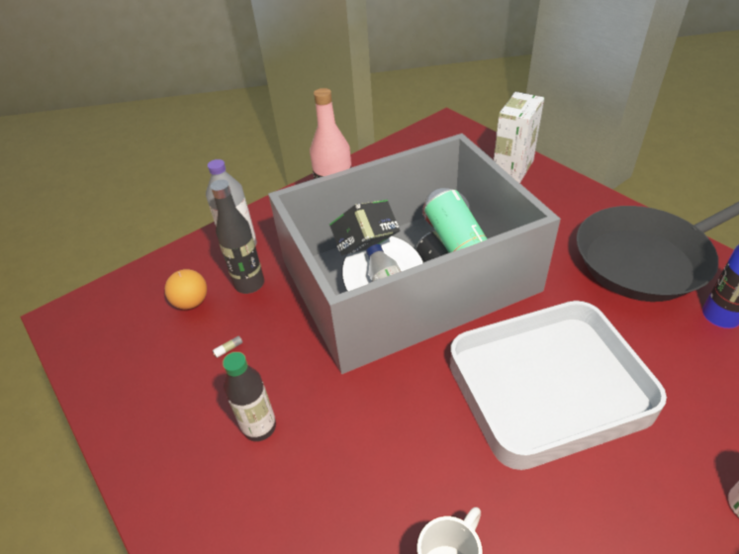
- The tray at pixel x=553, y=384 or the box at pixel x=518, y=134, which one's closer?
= tray
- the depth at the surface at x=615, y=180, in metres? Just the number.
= 2.623
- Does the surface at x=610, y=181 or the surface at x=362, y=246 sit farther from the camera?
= surface at x=610, y=181
